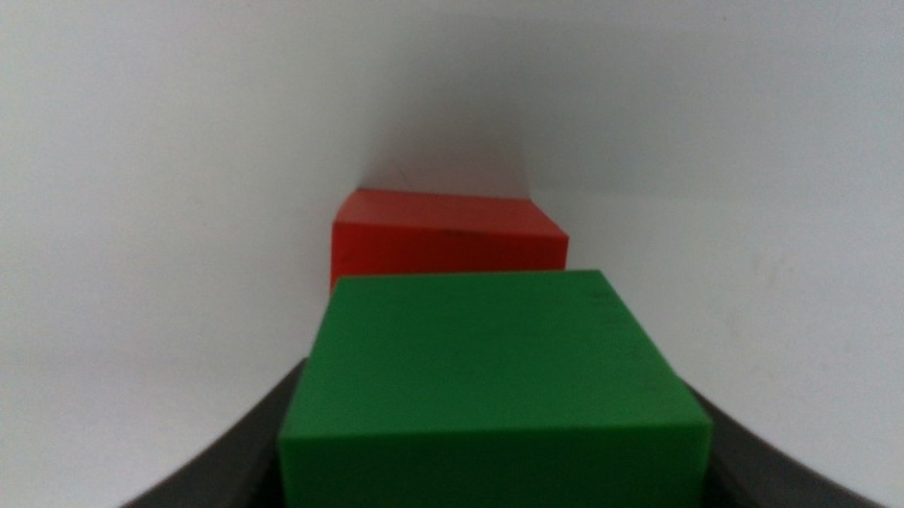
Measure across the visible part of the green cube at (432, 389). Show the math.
Physical size ~ 5.6 cm
Endpoints: (295, 389), (688, 389)
Size in pixels = 688 - 295 = 393 px
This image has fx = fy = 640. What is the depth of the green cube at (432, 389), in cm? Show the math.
Depth = focal length * physical size / size in pixels = 640 * 5.6 / 393 = 9.1 cm
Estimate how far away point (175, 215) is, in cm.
17.1
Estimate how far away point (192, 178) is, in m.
0.17
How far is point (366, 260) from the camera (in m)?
0.14
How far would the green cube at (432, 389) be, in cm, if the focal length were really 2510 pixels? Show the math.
Depth = focal length * physical size / size in pixels = 2510 * 5.6 / 393 = 35.8 cm
